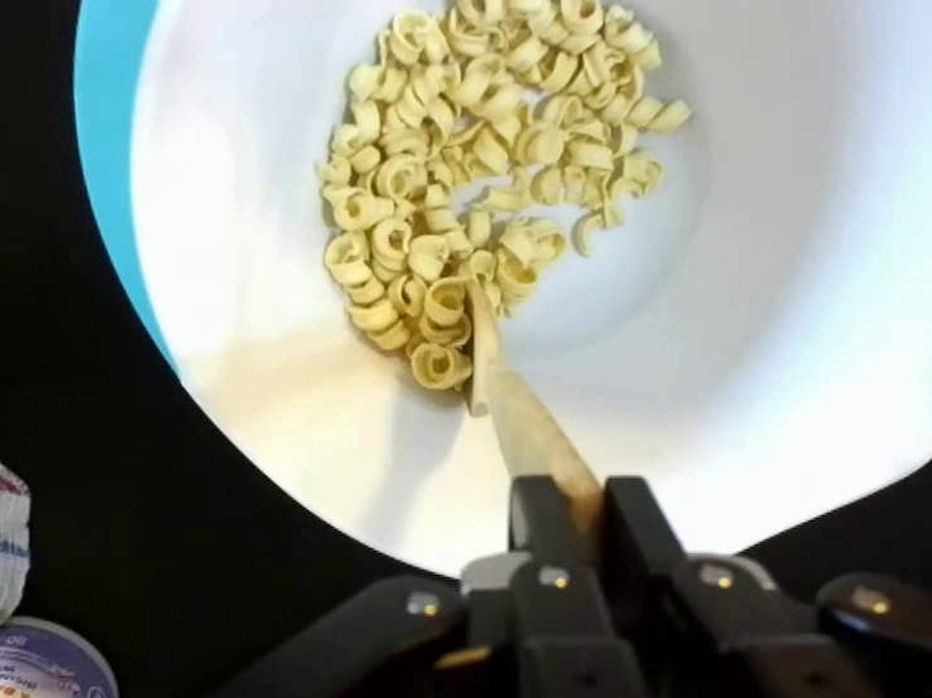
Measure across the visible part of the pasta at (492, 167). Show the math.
Real size ≈ 12.6 cm
Opposite edges: (377, 54), (575, 250)
Apparent size = √((575 − 377)² + (250 − 54)²) = 279 px
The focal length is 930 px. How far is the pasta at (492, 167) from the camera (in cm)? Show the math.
Depth = focal length × real size ÷ apparent size = 930 × 12.6 ÷ 279 = 42.0 cm
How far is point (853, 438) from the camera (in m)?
0.344
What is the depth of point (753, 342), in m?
0.384
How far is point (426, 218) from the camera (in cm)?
41.9
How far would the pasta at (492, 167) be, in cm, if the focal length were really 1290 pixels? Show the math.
Depth = focal length × real size ÷ apparent size = 1290 × 12.6 ÷ 279 = 58.3 cm
